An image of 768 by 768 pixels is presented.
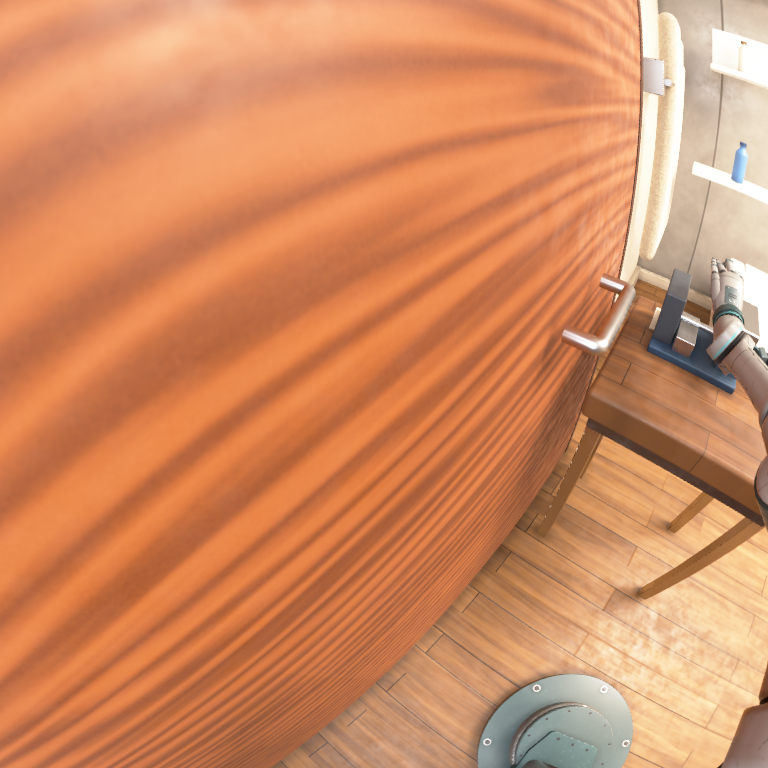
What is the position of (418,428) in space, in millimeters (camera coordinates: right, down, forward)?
(32, 42, 349)

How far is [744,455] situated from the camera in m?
0.49

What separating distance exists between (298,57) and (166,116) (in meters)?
0.07

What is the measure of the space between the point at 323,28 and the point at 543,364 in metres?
0.57

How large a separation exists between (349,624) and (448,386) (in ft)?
1.29

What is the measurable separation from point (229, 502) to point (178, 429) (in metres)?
0.07

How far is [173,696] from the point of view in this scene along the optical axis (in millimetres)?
244

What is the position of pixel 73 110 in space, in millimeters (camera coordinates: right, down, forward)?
(-107, -94, 72)

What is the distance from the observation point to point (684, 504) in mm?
1201

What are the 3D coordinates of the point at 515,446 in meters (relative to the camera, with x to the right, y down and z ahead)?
(0.254, 0.121, 0.688)

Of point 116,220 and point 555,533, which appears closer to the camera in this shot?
point 116,220

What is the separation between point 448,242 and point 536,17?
9.95 inches

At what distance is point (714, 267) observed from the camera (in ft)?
1.66

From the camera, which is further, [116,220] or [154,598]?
[154,598]

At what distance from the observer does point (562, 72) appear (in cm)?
26.9

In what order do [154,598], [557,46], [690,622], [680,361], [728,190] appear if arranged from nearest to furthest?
[154,598] < [557,46] < [680,361] < [690,622] < [728,190]

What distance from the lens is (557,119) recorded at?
0.984 feet

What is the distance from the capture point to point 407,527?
1.475 feet

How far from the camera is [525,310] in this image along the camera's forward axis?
1.401ft

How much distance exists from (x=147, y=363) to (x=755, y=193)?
1788 millimetres

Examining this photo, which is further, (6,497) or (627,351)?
(627,351)

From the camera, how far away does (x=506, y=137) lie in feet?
0.83

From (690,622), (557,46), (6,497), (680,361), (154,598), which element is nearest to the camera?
(6,497)
